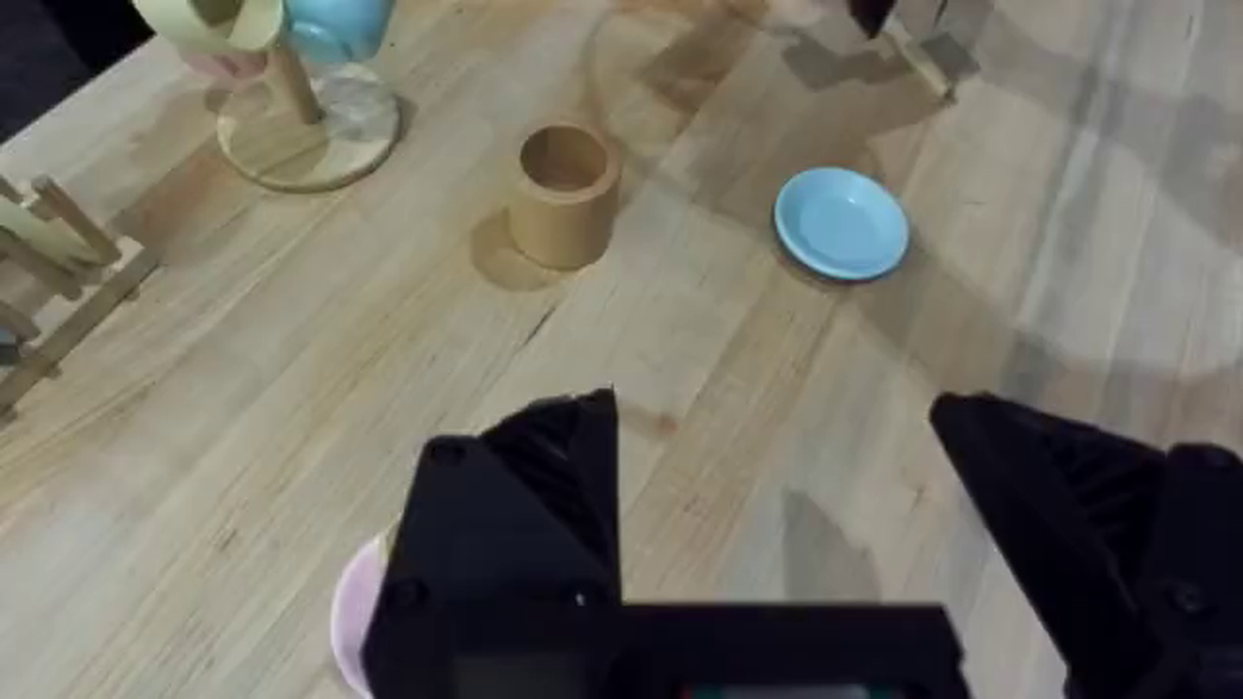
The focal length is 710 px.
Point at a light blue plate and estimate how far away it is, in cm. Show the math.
Position in the image: (843, 232)
Edge pixels: (775, 223), (906, 223)
Apparent size = 906 - 775 = 131 px
True size ≈ 7.9 cm
Depth = focal length · true size / apparent size = 710 · 7.9 / 131 = 42.8 cm
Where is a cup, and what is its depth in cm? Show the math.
Position in the image: (338, 28)
Edge pixels: (290, 32), (383, 32)
Apparent size = 383 - 290 = 93 px
True size ≈ 4.1 cm
Depth = focal length · true size / apparent size = 710 · 4.1 / 93 = 31.3 cm
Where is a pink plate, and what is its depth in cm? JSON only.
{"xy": [356, 595], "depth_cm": 29.9}
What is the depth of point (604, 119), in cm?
44.6
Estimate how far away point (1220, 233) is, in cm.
44.8
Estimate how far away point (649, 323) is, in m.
0.382
